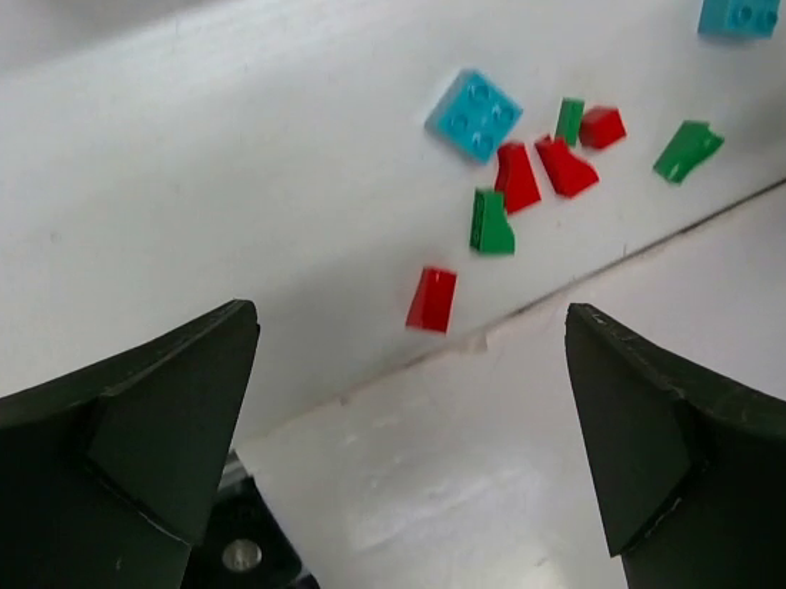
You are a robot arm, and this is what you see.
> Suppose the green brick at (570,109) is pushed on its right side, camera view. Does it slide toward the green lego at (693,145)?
no
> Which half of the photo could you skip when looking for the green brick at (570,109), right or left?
left
